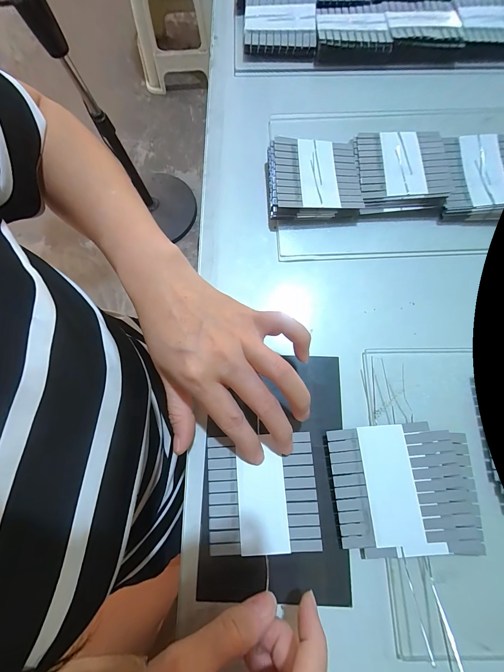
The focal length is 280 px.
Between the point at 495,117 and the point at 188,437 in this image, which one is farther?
the point at 495,117

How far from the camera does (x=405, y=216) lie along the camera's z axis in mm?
261

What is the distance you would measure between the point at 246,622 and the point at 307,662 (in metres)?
0.036

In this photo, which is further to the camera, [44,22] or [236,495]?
[44,22]

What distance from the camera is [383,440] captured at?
21.0 cm

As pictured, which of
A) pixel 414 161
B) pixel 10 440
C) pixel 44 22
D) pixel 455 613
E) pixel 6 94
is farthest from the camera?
pixel 44 22

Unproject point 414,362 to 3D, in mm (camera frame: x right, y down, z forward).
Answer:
(135, 22, 231)

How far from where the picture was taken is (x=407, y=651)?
0.181m

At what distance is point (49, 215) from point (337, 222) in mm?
385

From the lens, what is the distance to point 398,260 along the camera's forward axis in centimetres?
25.6

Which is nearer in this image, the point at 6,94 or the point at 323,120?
the point at 6,94

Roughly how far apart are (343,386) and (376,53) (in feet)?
1.172

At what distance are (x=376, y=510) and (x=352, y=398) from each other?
0.078 m

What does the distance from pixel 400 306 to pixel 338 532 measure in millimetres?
186

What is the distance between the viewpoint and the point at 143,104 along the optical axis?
1263 mm

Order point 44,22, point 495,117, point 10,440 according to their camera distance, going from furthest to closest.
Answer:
point 44,22, point 495,117, point 10,440

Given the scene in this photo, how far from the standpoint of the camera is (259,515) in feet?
0.663

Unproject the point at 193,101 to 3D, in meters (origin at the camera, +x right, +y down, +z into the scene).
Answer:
(-0.272, -1.082, 1.282)

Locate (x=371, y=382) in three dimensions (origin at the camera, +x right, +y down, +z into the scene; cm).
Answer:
(9.8, 3.8, 22.8)

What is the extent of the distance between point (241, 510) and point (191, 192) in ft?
4.055

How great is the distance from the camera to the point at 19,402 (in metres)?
0.157

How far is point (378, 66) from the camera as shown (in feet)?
1.010

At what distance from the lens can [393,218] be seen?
0.262m
